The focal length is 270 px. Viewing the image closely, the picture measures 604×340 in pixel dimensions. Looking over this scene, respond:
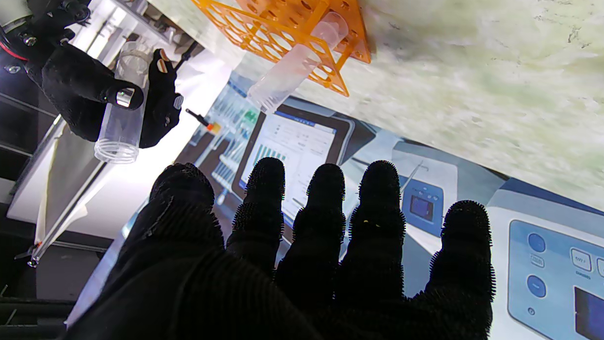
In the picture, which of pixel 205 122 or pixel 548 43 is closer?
pixel 548 43

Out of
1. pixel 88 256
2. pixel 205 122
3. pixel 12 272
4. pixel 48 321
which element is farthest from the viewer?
pixel 88 256

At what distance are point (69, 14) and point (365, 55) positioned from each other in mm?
289

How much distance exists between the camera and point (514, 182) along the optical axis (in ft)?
1.70

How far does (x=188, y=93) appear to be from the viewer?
4.053ft

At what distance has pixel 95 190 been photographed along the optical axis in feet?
3.70

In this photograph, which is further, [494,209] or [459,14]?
[494,209]

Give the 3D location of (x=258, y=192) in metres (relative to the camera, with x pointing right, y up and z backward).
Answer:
(-0.023, -0.012, -0.143)

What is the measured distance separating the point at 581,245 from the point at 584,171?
26.9cm

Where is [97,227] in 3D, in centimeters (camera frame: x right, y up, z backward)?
(-229.8, -64.8, -295.8)

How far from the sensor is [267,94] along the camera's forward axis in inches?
9.83

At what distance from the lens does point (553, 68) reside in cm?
18.4

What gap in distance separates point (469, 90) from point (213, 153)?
92.5 cm

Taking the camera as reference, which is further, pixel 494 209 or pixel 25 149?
pixel 25 149

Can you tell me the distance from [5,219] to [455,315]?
401.6 cm

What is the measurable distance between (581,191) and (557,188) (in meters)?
0.03

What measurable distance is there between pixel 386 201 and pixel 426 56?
18.7 centimetres

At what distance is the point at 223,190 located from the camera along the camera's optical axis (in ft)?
3.04

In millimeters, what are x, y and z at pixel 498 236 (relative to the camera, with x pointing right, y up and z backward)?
(360, -122, -495)

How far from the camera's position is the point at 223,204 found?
35.21 inches

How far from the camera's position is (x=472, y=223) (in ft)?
0.42

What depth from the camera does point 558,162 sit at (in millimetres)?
283

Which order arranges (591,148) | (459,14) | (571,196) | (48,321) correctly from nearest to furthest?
1. (459,14)
2. (591,148)
3. (571,196)
4. (48,321)
